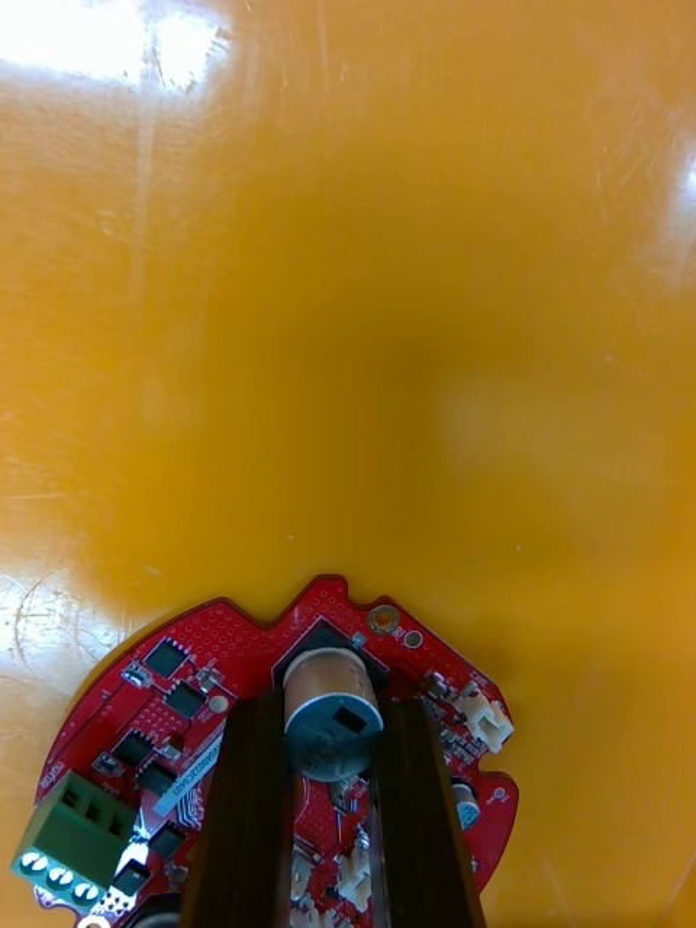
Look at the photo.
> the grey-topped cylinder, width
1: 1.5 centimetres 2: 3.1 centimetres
1
